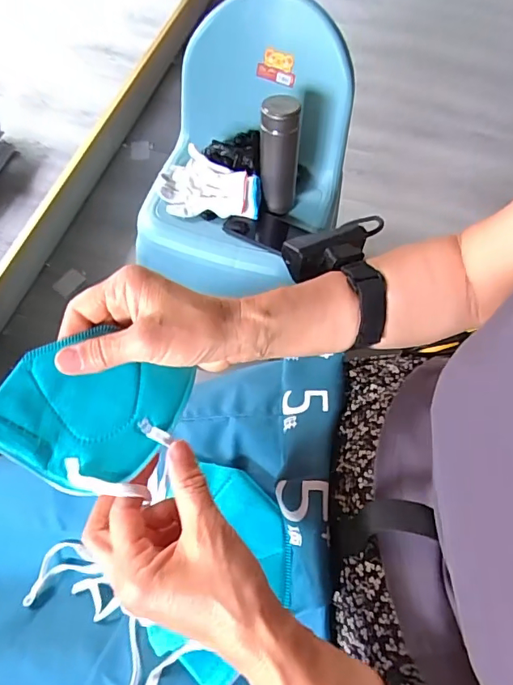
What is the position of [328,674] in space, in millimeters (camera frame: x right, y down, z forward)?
(39, 183, 268)

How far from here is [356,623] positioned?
34.3cm

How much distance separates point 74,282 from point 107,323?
0.822 m

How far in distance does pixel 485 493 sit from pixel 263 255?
24.40 inches

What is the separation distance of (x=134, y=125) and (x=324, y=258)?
1025 millimetres

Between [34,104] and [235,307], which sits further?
[34,104]

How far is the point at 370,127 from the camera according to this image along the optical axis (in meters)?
1.342

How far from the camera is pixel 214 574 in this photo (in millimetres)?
272

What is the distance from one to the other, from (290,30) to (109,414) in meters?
0.710

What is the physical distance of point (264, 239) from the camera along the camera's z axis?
85.8 centimetres

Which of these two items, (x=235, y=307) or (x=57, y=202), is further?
(x=57, y=202)

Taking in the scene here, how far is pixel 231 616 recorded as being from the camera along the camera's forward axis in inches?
10.47

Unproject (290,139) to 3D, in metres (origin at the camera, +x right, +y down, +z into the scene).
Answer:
(0.054, -0.316, 0.759)

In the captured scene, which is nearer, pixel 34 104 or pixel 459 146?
pixel 34 104

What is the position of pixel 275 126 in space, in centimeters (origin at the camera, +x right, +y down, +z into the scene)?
(2.8, -31.8, 71.8)

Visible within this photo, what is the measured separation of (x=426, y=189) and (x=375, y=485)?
1201 mm

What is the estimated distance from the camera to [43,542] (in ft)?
1.470

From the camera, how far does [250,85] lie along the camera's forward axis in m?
0.928

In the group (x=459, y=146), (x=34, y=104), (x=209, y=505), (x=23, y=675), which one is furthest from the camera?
(x=459, y=146)

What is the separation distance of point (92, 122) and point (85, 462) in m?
1.062

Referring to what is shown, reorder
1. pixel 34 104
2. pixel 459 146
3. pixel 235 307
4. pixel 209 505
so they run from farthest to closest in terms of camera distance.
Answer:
pixel 459 146 > pixel 34 104 > pixel 235 307 > pixel 209 505

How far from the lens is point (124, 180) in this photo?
126.4cm

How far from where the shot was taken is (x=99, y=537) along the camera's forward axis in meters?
0.307
